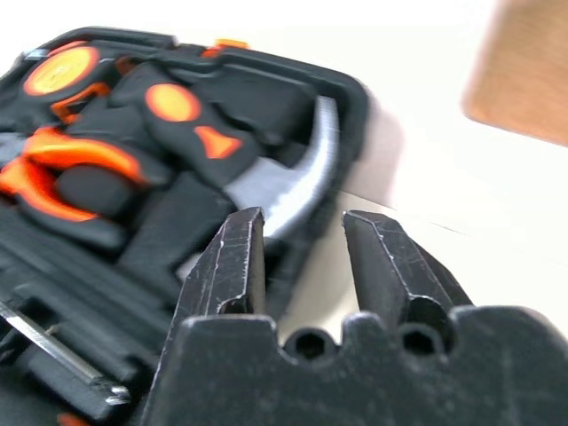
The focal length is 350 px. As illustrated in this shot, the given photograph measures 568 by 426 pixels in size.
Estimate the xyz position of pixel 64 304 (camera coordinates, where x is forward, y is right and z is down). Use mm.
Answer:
(147, -93, 38)

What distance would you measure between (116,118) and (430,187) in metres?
0.173

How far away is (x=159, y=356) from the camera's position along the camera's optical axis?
13.3cm

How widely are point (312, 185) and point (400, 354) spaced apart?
0.100 metres

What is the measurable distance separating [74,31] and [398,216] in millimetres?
245

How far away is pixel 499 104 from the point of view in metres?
0.152

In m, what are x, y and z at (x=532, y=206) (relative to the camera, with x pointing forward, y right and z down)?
(0.167, 0.121, -0.004)

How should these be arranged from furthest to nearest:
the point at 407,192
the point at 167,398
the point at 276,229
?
1. the point at 407,192
2. the point at 276,229
3. the point at 167,398

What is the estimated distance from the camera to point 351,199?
0.618ft

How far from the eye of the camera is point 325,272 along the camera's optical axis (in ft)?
0.519

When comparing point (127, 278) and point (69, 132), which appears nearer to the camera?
point (127, 278)

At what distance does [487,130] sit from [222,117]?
0.146 m

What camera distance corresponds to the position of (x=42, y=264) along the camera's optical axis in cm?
15.4

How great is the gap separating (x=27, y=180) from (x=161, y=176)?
7.3 centimetres

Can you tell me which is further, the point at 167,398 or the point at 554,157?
the point at 554,157

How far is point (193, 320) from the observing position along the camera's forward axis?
61 millimetres

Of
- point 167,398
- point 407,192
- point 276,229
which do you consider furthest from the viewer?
point 407,192

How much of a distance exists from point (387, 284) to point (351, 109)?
0.385 ft

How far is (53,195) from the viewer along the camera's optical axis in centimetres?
17.2

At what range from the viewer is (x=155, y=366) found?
0.435ft

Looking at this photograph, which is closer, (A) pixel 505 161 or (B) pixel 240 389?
(B) pixel 240 389

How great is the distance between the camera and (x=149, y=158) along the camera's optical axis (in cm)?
16.9

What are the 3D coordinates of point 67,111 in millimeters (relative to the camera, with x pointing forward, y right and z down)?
(207, -129, -62)
